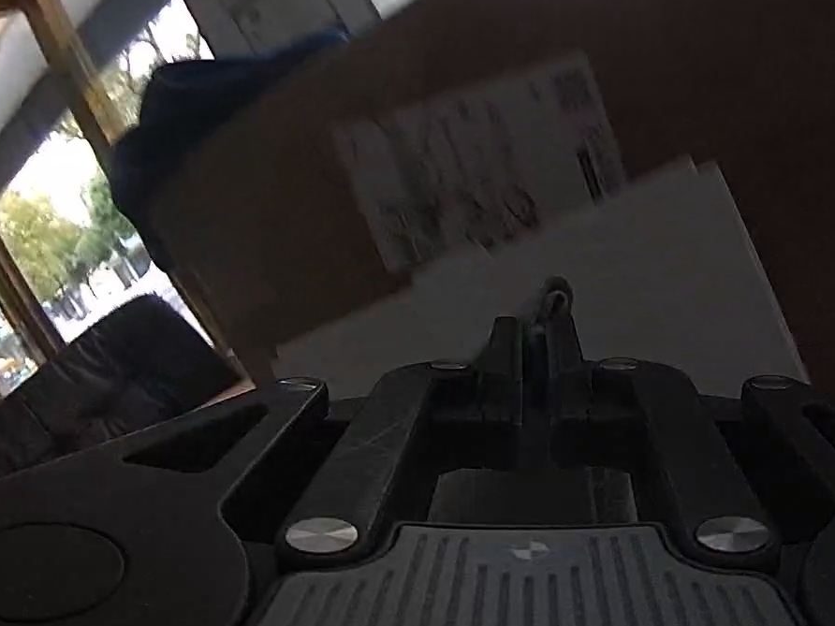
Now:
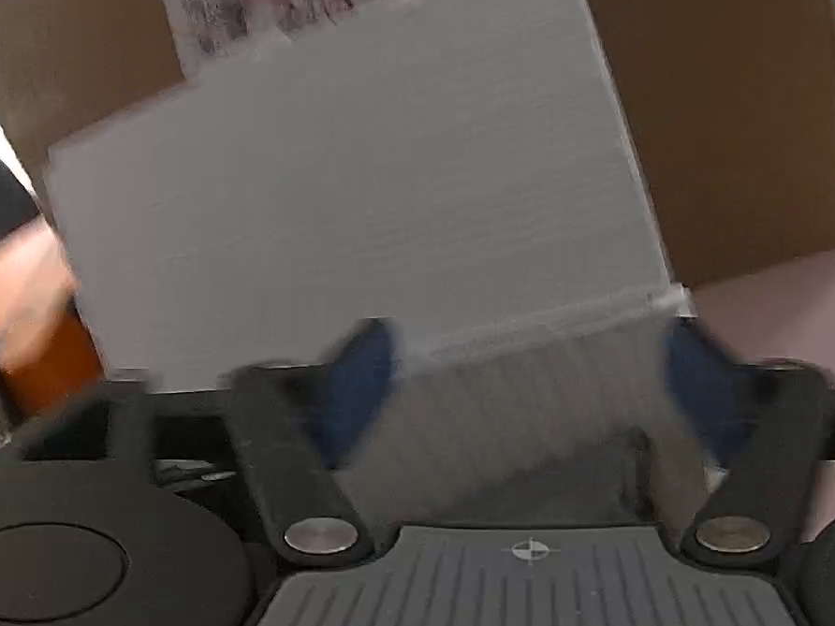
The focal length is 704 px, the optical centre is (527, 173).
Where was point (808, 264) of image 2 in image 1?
out of view
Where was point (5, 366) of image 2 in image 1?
hidden
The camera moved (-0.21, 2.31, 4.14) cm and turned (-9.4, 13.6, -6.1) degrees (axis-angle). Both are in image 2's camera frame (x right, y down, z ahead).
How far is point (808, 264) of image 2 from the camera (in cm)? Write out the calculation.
Match in image 1: out of view, so can't triangulate
Depth ≈ 31.4 cm
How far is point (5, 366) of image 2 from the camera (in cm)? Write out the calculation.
Match in image 1: hidden, so can't triangulate
Depth ≈ 26.8 cm
